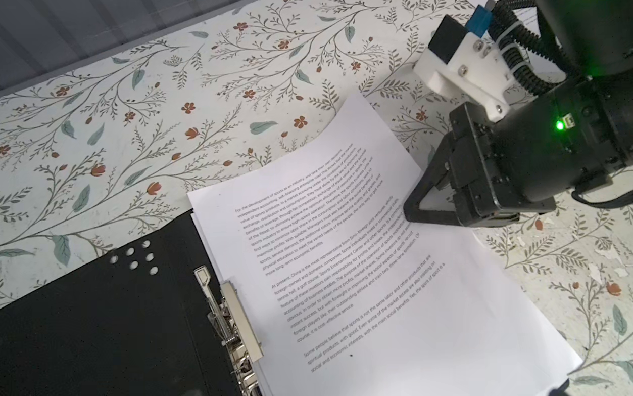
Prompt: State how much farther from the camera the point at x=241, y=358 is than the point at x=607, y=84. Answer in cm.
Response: around 13.4 cm

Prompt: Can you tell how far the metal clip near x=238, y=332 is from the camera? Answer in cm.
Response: around 28.7 cm

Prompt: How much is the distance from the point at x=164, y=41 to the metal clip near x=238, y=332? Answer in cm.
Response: around 41.0 cm

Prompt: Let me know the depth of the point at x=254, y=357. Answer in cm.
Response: around 27.0 cm

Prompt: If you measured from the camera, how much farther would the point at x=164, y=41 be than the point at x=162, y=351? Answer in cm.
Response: around 21.3 cm

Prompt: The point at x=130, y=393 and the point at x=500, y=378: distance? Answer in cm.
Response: around 30.0 cm

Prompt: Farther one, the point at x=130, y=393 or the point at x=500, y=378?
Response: the point at x=130, y=393

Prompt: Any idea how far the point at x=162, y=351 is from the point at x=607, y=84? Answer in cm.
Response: around 36.3 cm

